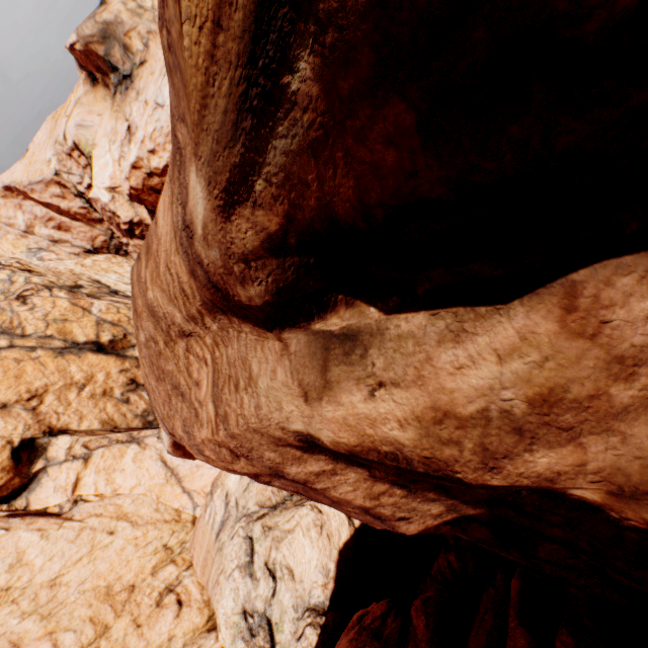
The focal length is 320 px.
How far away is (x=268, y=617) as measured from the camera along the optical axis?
40.9 feet

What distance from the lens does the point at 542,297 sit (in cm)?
250

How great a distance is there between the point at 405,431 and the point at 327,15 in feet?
10.3

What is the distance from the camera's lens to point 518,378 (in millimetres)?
2590

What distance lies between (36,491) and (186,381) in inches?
813

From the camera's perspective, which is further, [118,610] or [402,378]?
[118,610]

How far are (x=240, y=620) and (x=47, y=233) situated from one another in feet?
140

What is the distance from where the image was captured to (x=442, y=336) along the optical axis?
2920 millimetres

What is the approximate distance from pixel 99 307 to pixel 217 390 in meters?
26.8

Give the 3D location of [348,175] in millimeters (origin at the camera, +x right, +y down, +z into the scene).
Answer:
(173, -1032, 2254)

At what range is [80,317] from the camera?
24.6 m

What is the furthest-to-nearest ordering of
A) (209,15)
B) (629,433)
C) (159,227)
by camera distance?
(159,227), (629,433), (209,15)

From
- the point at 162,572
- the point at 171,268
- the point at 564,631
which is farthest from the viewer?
the point at 162,572

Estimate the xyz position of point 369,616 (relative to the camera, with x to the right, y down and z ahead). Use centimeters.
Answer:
(141, 914, 1013)

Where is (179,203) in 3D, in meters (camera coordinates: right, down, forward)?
(-1.97, -1.65, 4.43)

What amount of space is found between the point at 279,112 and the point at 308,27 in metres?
0.50

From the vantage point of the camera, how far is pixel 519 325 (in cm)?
257

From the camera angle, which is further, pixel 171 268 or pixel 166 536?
pixel 166 536

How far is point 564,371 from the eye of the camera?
247cm

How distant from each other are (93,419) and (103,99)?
29.2 metres

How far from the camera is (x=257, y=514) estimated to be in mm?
14742

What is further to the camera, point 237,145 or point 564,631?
point 564,631

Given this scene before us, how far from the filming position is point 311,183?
2416 mm
